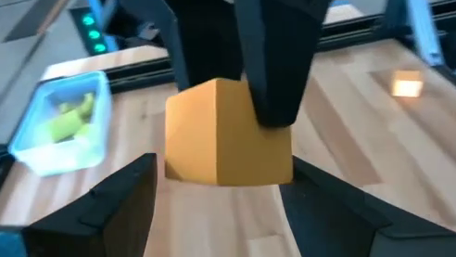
Teleop here, how wide is the held block so I can set the jaws? Something like 41 mm.
Depth of the held block from the viewer? Maybe 85 mm.
